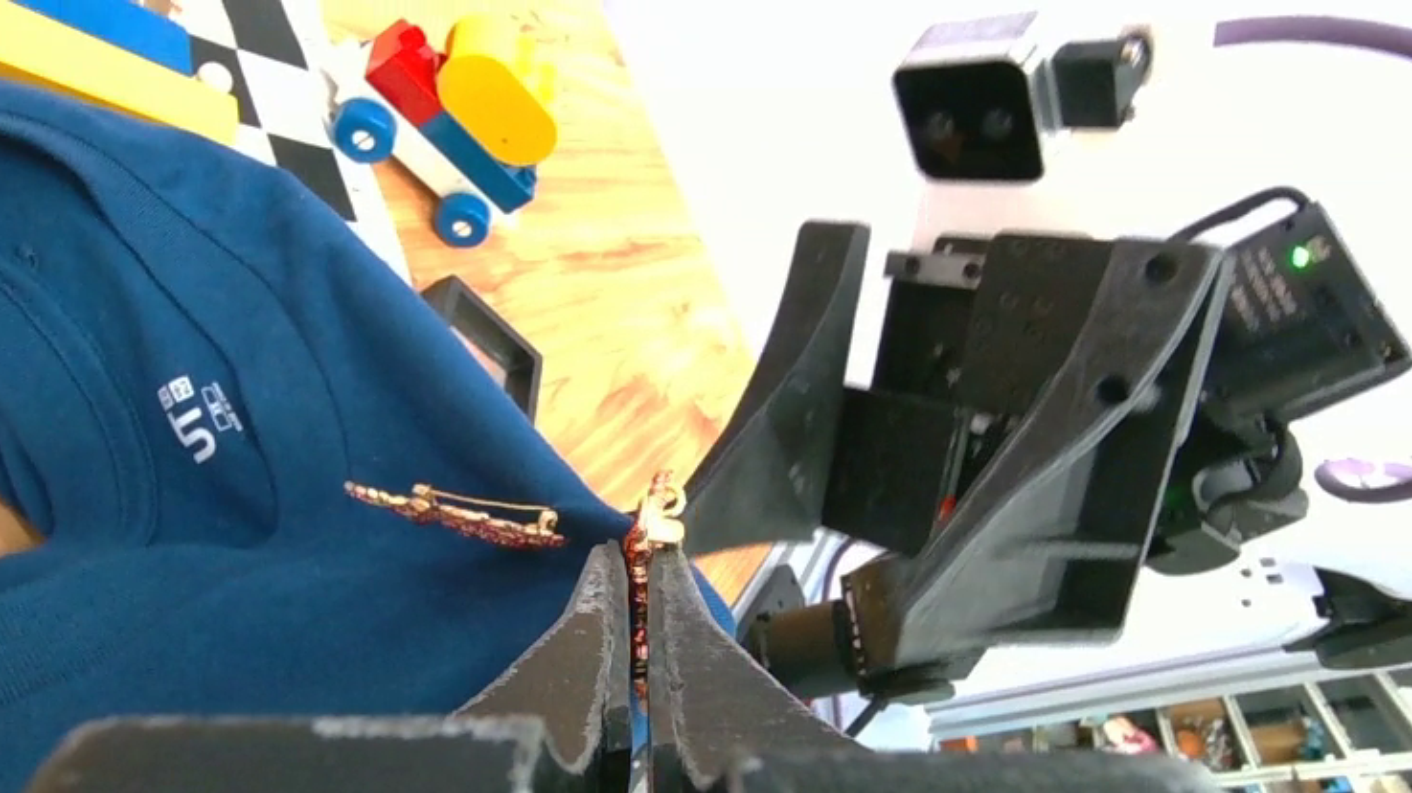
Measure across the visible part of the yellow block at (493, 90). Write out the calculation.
Physical size ≈ 5.2 cm
Opposite edges: (439, 90), (554, 90)
Size in the image = 554 - 439 = 115 px
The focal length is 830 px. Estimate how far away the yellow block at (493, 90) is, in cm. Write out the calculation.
Distance from the camera = focal length · physical size / size in the image = 830 · 5.2 / 115 = 37.5 cm
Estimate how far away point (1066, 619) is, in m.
0.212
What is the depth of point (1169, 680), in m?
0.714
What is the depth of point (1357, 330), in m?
0.240
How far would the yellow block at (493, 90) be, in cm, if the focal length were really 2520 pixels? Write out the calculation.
Distance from the camera = focal length · physical size / size in the image = 2520 · 5.2 / 115 = 113.9 cm
